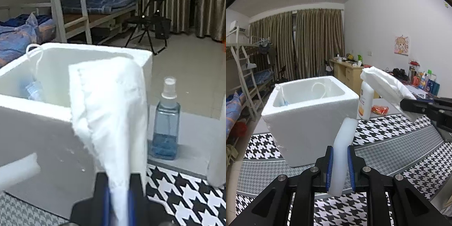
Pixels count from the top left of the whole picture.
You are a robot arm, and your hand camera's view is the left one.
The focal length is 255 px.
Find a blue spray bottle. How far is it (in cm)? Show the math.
Location: (166, 122)
Edges: (154, 116), (179, 120)
Size in the image = √((179 - 154)² + (120 - 116)²) = 25 px
Actual size ≈ 3.6 cm
Distance from the camera = focal length × actual size / size in the image = 255 × 3.6 / 25 = 36.7 cm
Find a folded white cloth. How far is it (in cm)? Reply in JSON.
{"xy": [112, 114], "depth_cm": 12.1}
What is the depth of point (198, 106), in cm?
192.7
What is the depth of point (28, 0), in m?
2.778
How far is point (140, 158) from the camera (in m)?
0.114
